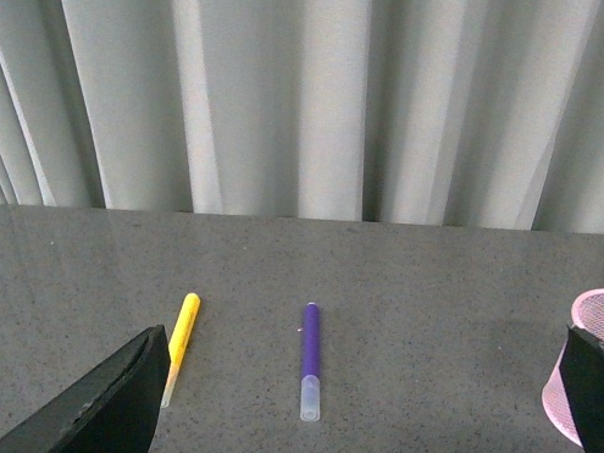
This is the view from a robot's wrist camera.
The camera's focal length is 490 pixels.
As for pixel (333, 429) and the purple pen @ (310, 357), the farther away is the purple pen @ (310, 357).
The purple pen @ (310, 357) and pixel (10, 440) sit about 379 mm from each other.
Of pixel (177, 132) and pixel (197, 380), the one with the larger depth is pixel (177, 132).
